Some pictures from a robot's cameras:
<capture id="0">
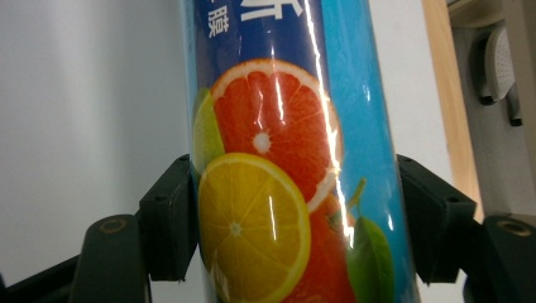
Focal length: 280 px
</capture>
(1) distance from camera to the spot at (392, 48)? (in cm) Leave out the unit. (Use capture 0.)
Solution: 30.9
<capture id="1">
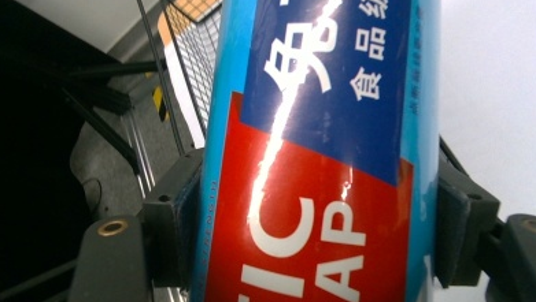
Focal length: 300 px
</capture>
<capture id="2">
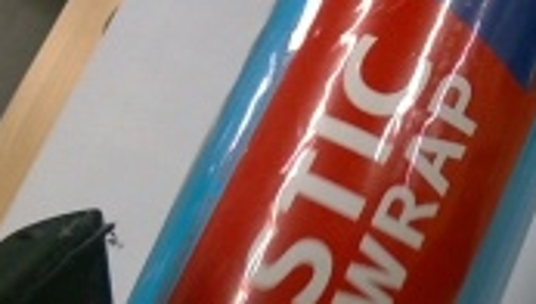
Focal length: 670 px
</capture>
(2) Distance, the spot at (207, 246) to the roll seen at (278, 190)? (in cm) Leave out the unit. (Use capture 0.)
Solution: 2.5
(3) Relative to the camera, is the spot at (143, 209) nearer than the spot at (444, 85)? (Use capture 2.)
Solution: No
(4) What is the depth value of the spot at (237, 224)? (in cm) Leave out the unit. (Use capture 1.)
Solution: 6.3
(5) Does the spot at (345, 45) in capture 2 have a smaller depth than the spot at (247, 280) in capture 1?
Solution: No
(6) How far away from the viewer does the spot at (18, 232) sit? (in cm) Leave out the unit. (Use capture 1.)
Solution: 104.3
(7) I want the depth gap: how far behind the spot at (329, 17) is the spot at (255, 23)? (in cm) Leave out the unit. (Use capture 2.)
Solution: 26.8
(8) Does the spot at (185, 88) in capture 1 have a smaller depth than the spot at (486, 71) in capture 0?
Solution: Yes
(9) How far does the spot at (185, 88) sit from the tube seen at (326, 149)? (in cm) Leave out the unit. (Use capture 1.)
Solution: 35.1
